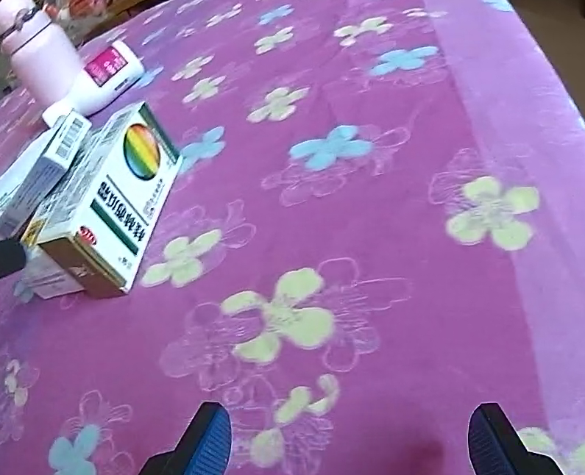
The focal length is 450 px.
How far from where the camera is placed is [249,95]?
312 millimetres

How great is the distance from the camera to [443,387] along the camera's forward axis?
0.133 meters

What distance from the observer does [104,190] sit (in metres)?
0.213

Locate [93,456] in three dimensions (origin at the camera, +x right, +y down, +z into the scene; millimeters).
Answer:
(-89, 90, 166)

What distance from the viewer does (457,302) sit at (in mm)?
151

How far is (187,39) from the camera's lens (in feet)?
1.569

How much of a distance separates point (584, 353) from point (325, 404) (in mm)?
89

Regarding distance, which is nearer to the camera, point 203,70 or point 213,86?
point 213,86

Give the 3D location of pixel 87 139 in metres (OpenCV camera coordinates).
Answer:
(-0.125, -0.062, 0.254)

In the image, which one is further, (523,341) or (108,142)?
(108,142)

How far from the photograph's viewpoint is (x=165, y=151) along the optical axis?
0.268 meters

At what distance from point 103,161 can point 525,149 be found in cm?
20.4

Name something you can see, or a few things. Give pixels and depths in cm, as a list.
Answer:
- carton [111,209]: 21.8 cm

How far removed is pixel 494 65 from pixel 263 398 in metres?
0.223

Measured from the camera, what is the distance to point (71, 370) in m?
0.205

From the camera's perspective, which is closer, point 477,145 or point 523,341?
point 523,341

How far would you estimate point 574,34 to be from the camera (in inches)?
38.94

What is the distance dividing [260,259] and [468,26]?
0.226 meters
